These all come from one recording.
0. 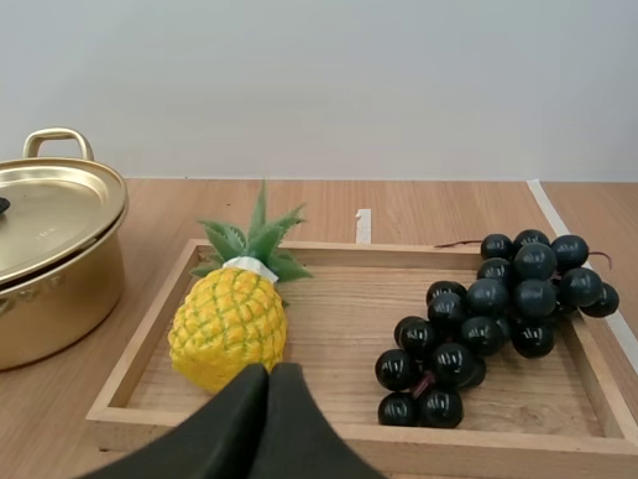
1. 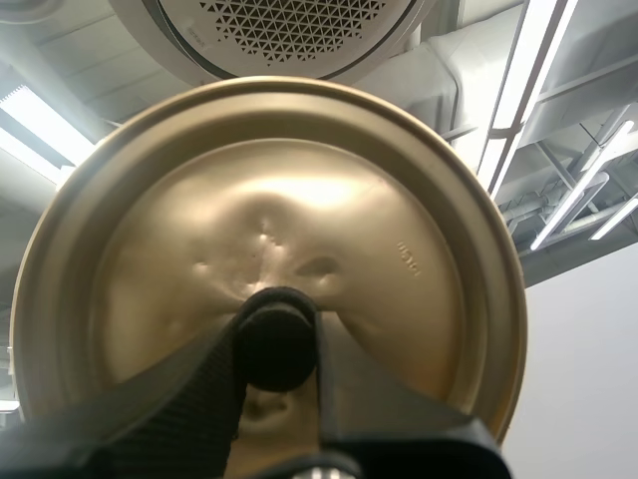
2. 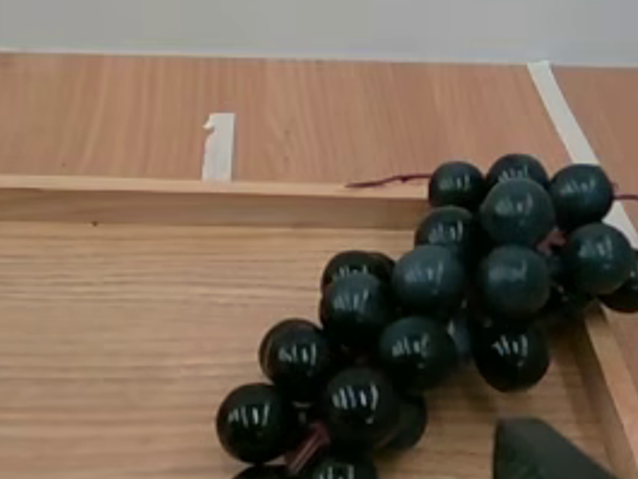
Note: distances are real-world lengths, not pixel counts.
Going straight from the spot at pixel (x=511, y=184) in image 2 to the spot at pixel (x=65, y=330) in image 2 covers 0.149 m.
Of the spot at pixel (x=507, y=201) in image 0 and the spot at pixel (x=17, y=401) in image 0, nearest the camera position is the spot at pixel (x=17, y=401) in image 0.
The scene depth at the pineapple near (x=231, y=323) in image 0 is 0.228 m.
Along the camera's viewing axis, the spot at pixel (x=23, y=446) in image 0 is 0.248 m out.
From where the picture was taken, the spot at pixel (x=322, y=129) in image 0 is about 0.464 m away.
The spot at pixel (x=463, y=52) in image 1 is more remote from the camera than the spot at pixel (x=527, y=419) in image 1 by 1.713 m.
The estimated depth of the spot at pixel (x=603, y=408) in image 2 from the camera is 0.276 m.
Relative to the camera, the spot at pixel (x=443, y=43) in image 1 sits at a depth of 2.106 m.
